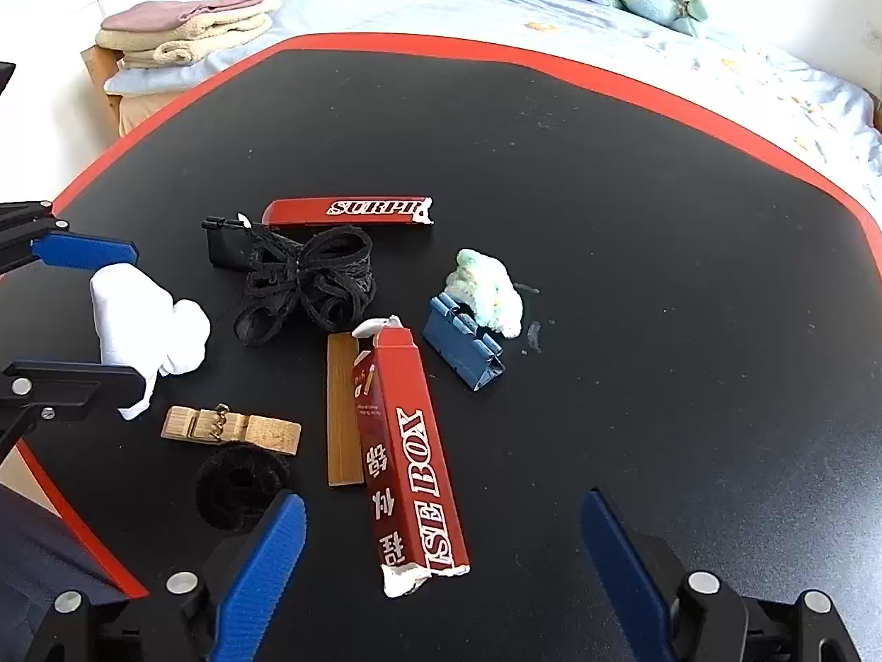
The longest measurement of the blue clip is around 3.6 centimetres.
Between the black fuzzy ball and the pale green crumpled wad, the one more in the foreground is the black fuzzy ball.
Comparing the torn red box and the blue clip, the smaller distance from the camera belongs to the torn red box.
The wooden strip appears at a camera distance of 14.8 centimetres.
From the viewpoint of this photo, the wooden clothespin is 14.1 centimetres away.
